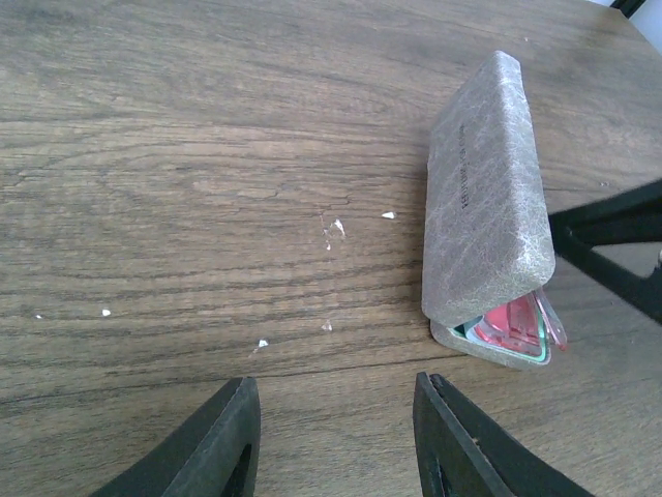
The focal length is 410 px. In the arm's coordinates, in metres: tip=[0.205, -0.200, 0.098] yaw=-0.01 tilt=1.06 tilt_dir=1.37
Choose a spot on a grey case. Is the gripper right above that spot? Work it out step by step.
Grey case: at (488, 253)
Where the gripper would land: (267, 453)
Error right in the image ~ 0.073 m
Error up in the image ~ 0.070 m
Image right, in the arm's axes = (cos(yaw), sin(yaw)) = (cos(-0.01), sin(-0.01)) = (1.000, -0.010)
Image up, in the arm's axes = (-sin(yaw), cos(yaw)) = (0.010, 1.000)
Move = error right * image right + error up * image up = 0.073 * (1.000, -0.010) + 0.070 * (0.010, 1.000) = (0.074, 0.069) m
Goal = tip + move = (0.205, -0.200) + (0.074, 0.069) = (0.279, -0.131) m
Length of the move = sqrt(0.074**2 + 0.069**2) = 0.101 m
Lined up (within 0.02 m)? 0.101 >= 0.02, so no
